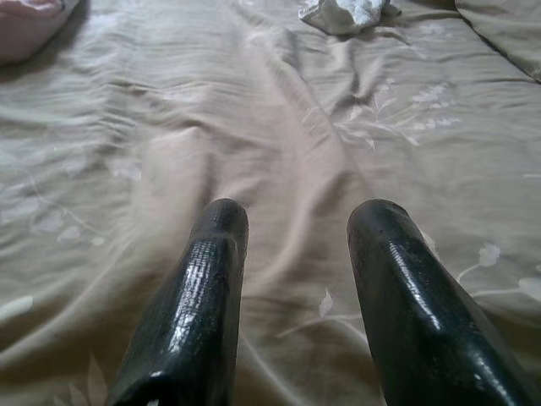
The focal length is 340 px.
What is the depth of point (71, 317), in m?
0.19
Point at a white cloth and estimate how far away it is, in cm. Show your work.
Location: (347, 13)
Edge pixels: (299, 18), (380, 18)
Span in the image = 380 - 299 = 81 px
Real span ~ 13.0 cm
Distance = focal length * real span / span in the image = 340 * 13.0 / 81 = 54.6 cm
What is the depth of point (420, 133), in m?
0.36
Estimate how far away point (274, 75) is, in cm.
40.4
